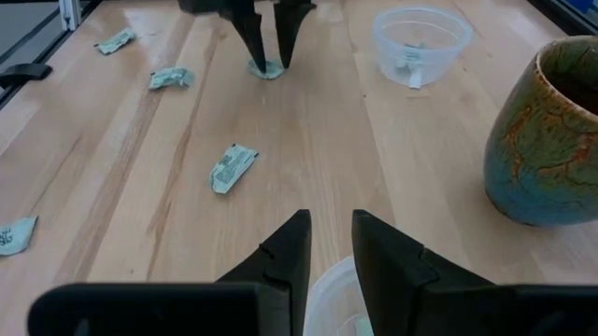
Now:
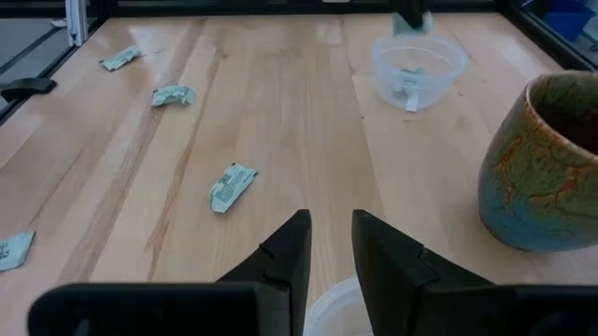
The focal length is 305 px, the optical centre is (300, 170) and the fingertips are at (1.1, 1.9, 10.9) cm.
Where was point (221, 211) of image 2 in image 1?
[222, 193]
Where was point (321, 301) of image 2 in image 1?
[325, 277]
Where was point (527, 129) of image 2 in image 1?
[537, 97]
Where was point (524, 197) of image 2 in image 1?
[533, 170]
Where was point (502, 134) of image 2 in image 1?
[509, 106]
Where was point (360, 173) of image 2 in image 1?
[363, 151]
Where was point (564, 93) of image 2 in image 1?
[577, 60]
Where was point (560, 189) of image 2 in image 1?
[571, 159]
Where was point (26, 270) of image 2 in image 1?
[29, 254]
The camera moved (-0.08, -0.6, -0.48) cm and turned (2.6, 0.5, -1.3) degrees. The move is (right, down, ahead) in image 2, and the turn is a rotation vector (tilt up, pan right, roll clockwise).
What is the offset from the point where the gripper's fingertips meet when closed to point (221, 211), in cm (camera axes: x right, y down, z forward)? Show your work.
Same point in image 1: (222, 193)
Lens distortion: small
Without the rotation = (222, 193) rotated by (-2.6, -0.5, 1.3) degrees = (218, 205)
Disparity in y = 205 - 211 = -6 px, too small to triangulate
Depth by eye ~ 26.0 cm
Right of the camera = (x - centre x) * depth / focal length = (221 - 300) * 26.0 / 305 = -6.7 cm
Down from the camera = (y - centre y) * depth / focal length = (211 - 170) * 26.0 / 305 = 3.5 cm
From the fingertips = (right, down, depth) - fingertips = (-6.7, 3.5, 26.0) - (1.1, 1.9, 10.9) = (-7.8, 1.6, 15.1) cm
Would closing now pinch that exact spot? no
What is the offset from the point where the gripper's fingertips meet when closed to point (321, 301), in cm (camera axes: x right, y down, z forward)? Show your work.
Same point in image 1: (325, 277)
Lens distortion: small
Without the rotation = (325, 277) rotated by (-2.6, -0.5, 1.3) degrees = (320, 293)
Disparity in y = 293 - 301 = -8 px, too small to triangulate
Depth by eye ~ 16.7 cm
Right of the camera = (x - centre x) * depth / focal length = (321 - 300) * 16.7 / 305 = 1.1 cm
Down from the camera = (y - centre y) * depth / focal length = (301 - 170) * 16.7 / 305 = 7.2 cm
From the fingertips = (right, down, depth) - fingertips = (1.1, 7.2, 16.7) - (1.1, 1.9, 10.9) = (0.0, 5.3, 5.8) cm
Would closing now pinch that exact spot? no
